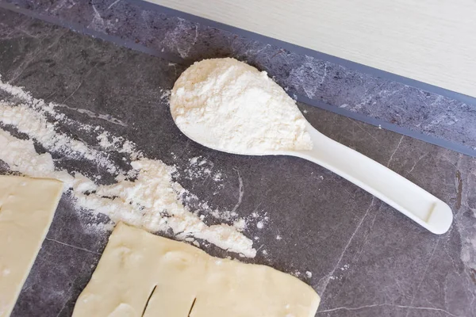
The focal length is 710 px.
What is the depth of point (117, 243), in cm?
45.1
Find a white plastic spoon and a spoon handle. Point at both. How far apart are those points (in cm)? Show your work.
White plastic spoon: pixel (273, 113), depth ≈ 45.8 cm
Spoon handle: pixel (379, 181), depth ≈ 45.1 cm
Offset in the image plane ≈ 8.0 cm
Depth offset = 45.8 - 45.1 = 0.7 cm
Distance = sqrt(offset in the image plane^2 + depth offset^2) = sqrt(8.0^2 + 0.7^2) = 8.0 cm
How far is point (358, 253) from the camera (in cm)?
45.1
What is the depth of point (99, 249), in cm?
45.8
